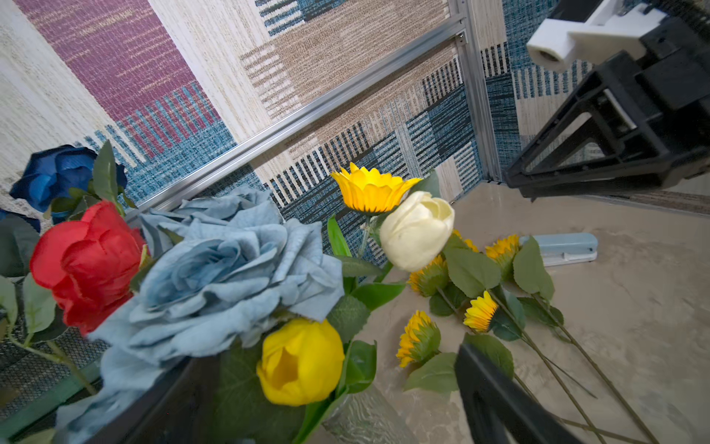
Could you estimate how far the point at (320, 197) is from the camera?
Answer:
roughly 54.5 centimetres
Which has the larger depth value, the point at (85, 283) or the point at (527, 416)?
Answer:
the point at (85, 283)
Where along the depth axis is the point at (478, 112), counting from the camera?
Answer:
roughly 66.0 centimetres
Estimate the camera's range to the point at (490, 420).
Answer:
roughly 7.9 centimetres
